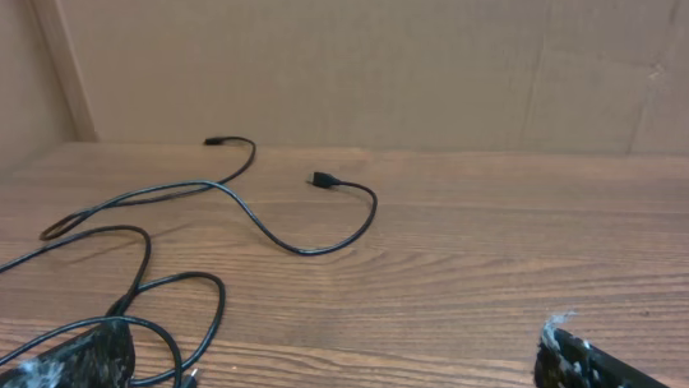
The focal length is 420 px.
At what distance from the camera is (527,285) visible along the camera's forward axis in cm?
35.5

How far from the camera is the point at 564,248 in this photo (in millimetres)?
398

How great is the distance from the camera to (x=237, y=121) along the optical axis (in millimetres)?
645

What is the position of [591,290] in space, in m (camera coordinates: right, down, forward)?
(0.207, 0.081, 0.346)

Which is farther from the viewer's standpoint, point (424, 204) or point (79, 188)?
point (79, 188)

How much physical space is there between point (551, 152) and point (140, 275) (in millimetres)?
546

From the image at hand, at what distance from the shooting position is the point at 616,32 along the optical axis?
1.693 feet

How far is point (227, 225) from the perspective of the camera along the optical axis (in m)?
0.455

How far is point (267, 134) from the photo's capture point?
2.122ft

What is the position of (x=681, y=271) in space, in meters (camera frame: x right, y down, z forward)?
(0.297, 0.068, 0.363)

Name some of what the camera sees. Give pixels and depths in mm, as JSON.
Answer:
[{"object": "brown cardboard wall", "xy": [352, 58], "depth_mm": 574}]

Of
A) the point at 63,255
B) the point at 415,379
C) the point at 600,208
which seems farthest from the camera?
the point at 600,208

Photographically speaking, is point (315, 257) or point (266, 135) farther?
point (266, 135)

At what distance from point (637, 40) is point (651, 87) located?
0.067 meters

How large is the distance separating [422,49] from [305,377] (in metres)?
0.441

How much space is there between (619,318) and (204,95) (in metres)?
0.583

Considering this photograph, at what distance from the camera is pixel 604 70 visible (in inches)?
21.17

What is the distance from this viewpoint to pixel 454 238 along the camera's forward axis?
0.419 metres
